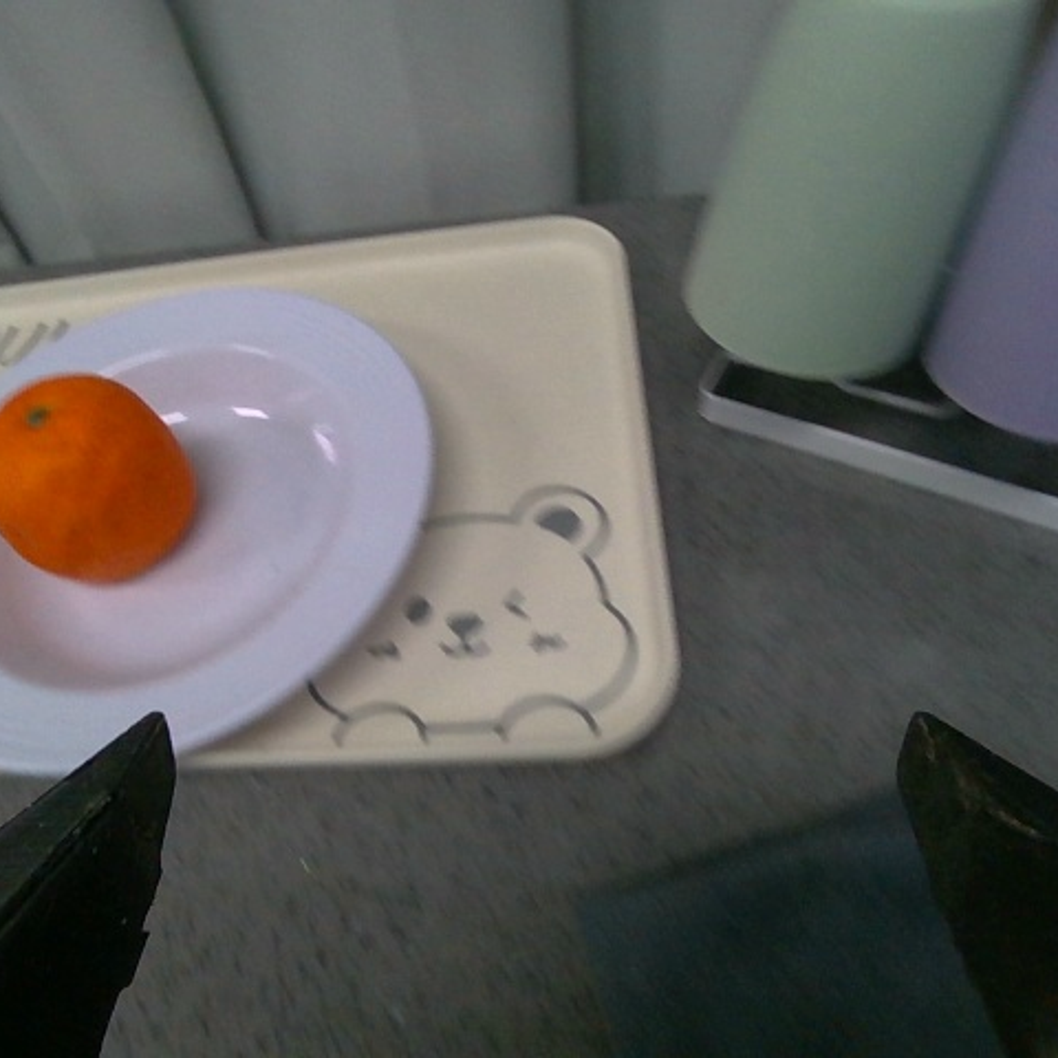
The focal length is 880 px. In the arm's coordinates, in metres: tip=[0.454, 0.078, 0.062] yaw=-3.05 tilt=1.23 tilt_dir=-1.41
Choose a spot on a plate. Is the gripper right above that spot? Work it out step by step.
Plate: pixel (16, 662)
Going straight down, the gripper lands at: (606, 1036)
Gap right in the picture ≈ -0.193 m
Gap up in the picture ≈ 0.118 m
Picture right, in the arm's axes = (cos(yaw), sin(yaw)) = (cos(-3.05), sin(-3.05)) = (-0.996, -0.091)
Picture up, in the arm's axes = (-sin(yaw), cos(yaw)) = (0.091, -0.996)
Move = gap right * picture right + gap up * picture up = -0.193 * (-0.996, -0.091) + 0.118 * (0.091, -0.996) = (0.203, -0.100) m
Goal = tip + move = (0.454, 0.078) + (0.203, -0.100) = (0.657, -0.022) m
Distance to move = sqrt(0.203^2 + (-0.100)^2) = 0.226 m
Lined up (within 0.02 m)? 0.226 >= 0.02, so no
